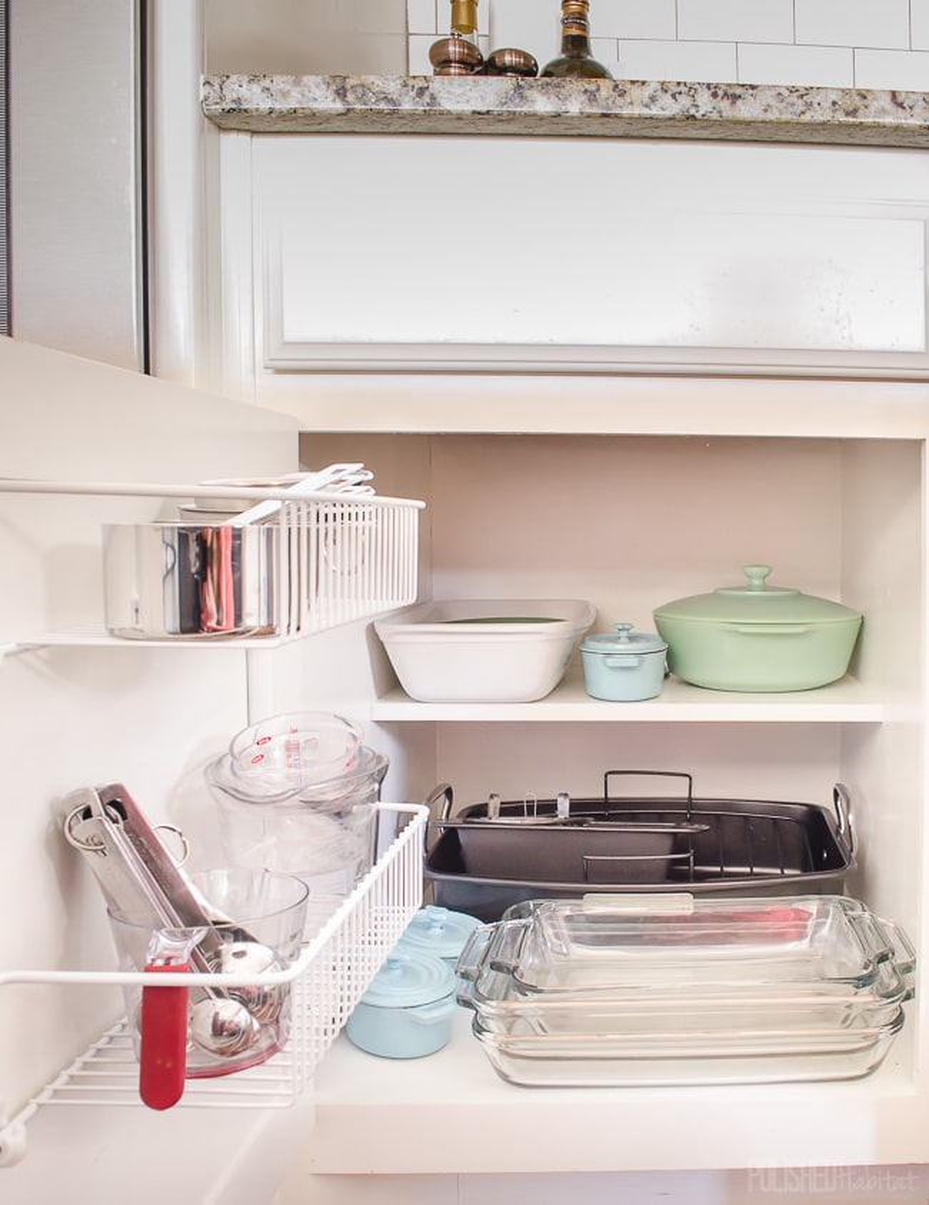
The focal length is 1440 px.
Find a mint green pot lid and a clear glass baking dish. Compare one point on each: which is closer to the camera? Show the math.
Mint green pot lid: at (756, 603), depth: about 147.7 cm
Clear glass baking dish: at (681, 1012), depth: about 126.2 cm
Depths: 126.2 < 147.7
Closer to the camera: clear glass baking dish
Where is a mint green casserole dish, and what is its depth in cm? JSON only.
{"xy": [758, 636], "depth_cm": 145.6}
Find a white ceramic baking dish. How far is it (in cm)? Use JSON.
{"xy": [483, 648], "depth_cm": 141.2}
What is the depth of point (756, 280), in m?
1.254
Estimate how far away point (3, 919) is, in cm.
86.2
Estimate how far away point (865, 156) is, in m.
1.257
